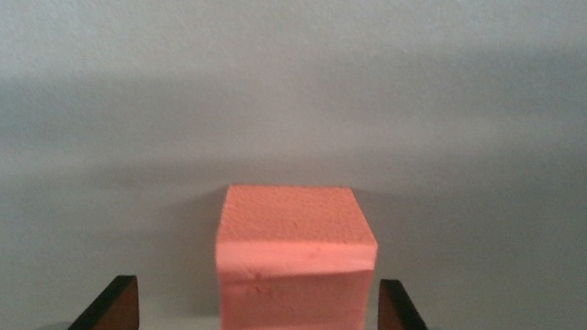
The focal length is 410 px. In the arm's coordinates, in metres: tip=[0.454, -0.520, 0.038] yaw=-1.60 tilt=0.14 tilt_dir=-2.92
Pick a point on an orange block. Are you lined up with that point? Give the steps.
Orange block: at (296, 248)
Where the gripper would land: (259, 302)
Error right in the image ≈ 0.014 m
Error up in the image ≈ 0.030 m
Image right, in the arm's axes = (cos(yaw), sin(yaw)) = (cos(-1.60), sin(-1.60)) = (-0.029, -1.000)
Image up, in the arm's axes = (-sin(yaw), cos(yaw)) = (1.000, -0.029)
Move = error right * image right + error up * image up = 0.014 * (-0.029, -1.000) + 0.030 * (1.000, -0.029) = (0.030, -0.015) m
New position = tip + move = (0.454, -0.520) + (0.030, -0.015) = (0.484, -0.535) m
Distance to move = sqrt(0.030^2 + (-0.015)^2) = 0.034 m
Lined up (within 0.02 m)? 0.034 >= 0.02, so no
